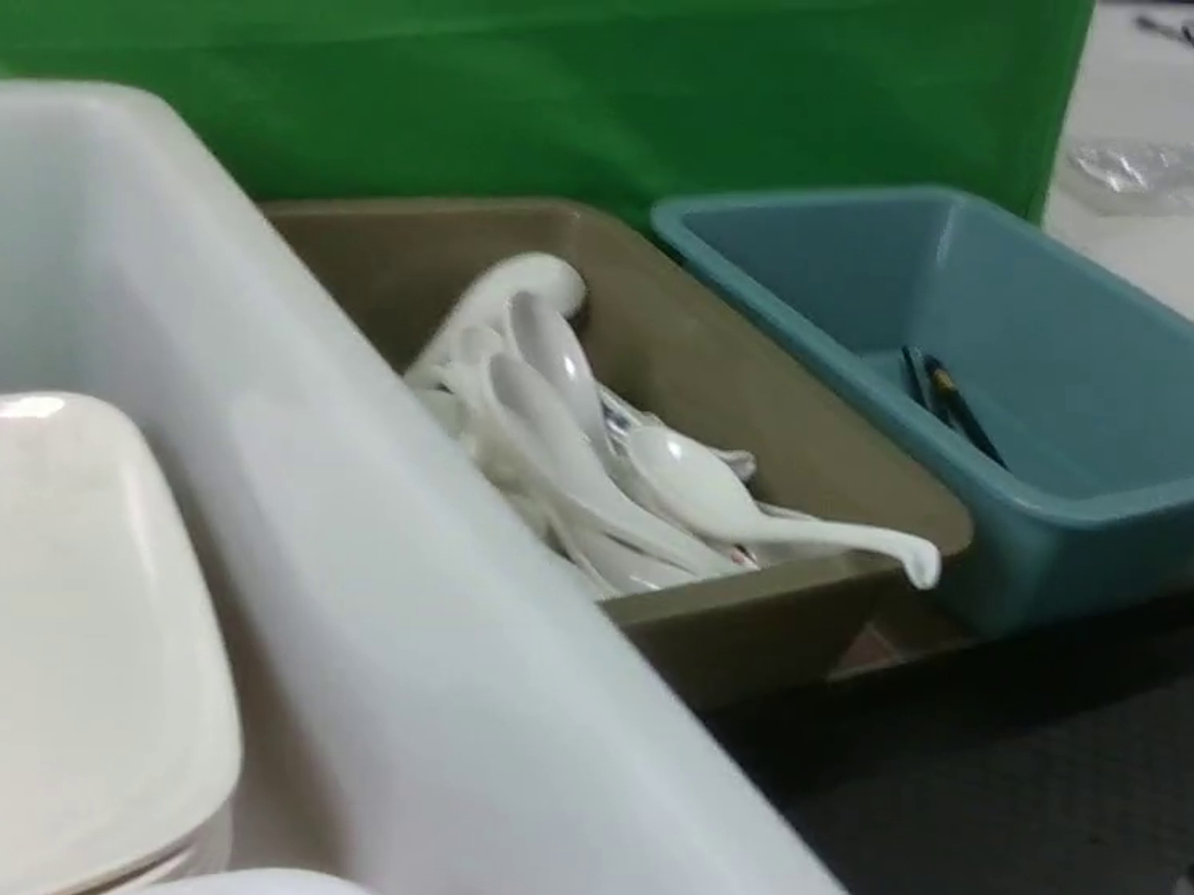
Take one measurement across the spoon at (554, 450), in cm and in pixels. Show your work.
Real span: about 9.7 cm
Edges: (479, 376), (668, 562)
Apparent span = sqrt((668 - 479)^2 + (562 - 376)^2) = 265 px
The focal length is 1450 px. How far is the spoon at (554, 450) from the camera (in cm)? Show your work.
Distance = focal length * real span / apparent span = 1450 * 9.7 / 265 = 53.1 cm
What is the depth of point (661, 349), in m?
0.66
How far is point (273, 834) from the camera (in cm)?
45.3
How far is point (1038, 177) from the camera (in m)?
0.88
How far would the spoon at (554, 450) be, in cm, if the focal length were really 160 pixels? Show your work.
Distance = focal length * real span / apparent span = 160 * 9.7 / 265 = 5.9 cm
